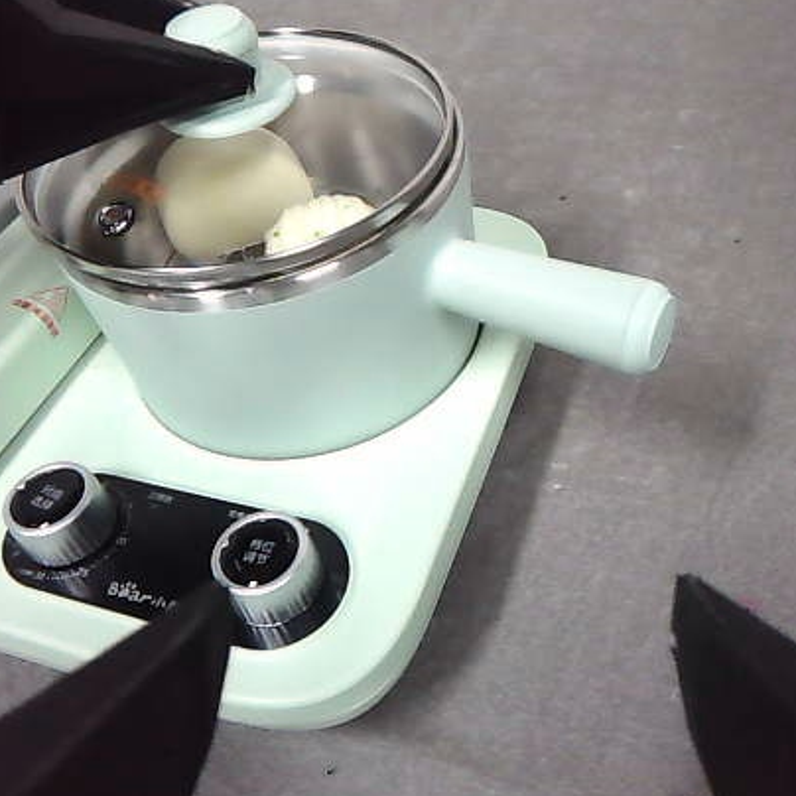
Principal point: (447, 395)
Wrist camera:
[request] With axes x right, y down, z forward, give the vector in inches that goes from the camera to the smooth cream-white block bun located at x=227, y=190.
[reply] (-3.5, -3.2, 14.1)
